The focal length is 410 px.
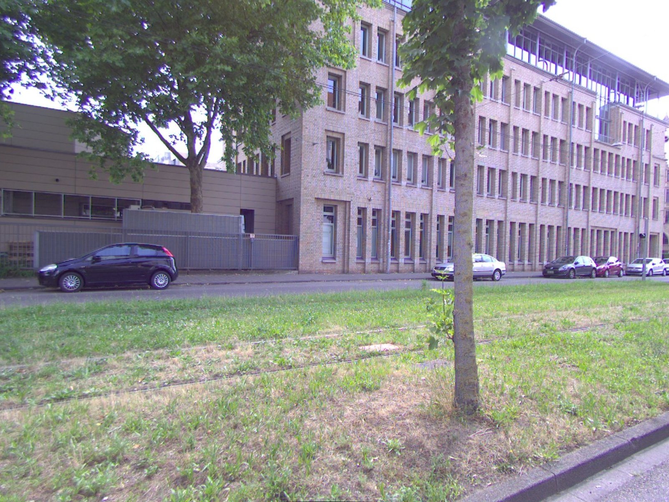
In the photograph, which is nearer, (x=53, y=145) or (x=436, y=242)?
(x=53, y=145)

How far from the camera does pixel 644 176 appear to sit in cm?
4222

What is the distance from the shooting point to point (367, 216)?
23.7 meters

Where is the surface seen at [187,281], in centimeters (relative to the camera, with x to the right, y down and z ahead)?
(-561, 111, 1567)

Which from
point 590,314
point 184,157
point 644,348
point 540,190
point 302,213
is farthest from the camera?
point 540,190

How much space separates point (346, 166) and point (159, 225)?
10.2 m

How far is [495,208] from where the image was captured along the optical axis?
29785 millimetres

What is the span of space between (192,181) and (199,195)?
96.5 inches

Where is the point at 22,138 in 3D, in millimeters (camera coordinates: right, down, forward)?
(-16124, -5605, 21163)

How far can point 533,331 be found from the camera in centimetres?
711

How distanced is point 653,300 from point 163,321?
14.0 meters

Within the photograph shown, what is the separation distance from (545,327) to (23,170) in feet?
67.5

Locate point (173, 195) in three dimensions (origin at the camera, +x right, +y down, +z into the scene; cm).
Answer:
(-820, -271, 2094)

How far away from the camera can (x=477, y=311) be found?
30.2 feet

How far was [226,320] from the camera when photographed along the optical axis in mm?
7047

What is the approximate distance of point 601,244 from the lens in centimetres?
3847

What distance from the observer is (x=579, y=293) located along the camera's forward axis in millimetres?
13674

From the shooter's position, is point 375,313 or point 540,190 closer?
point 375,313

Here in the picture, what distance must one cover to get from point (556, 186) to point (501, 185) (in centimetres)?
747

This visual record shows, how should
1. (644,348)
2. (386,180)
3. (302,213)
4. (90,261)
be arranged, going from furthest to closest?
(386,180) → (302,213) → (90,261) → (644,348)

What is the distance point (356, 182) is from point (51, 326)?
60.0 ft

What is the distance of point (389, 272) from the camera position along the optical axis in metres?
22.5

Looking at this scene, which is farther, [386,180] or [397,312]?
[386,180]
